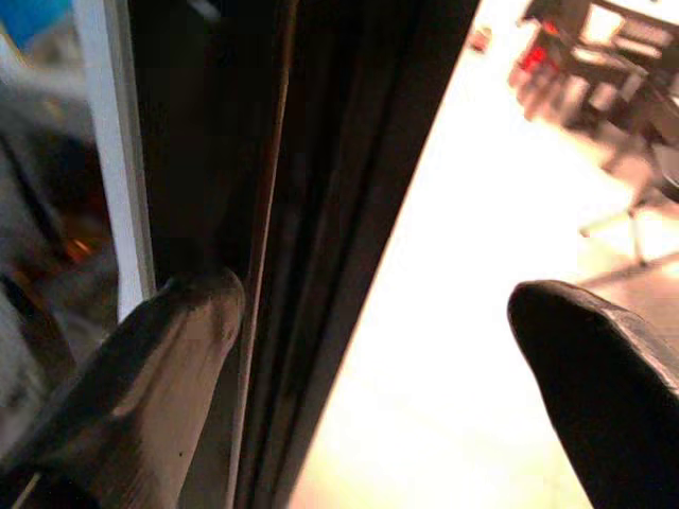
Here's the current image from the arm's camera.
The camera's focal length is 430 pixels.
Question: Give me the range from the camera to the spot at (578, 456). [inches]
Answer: 3 inches

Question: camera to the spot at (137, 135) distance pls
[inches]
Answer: 4 inches

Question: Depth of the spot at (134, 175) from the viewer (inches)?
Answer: 4 inches

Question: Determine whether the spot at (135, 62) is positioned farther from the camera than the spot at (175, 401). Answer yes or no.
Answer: yes

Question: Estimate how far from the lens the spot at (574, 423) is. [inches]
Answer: 3 inches

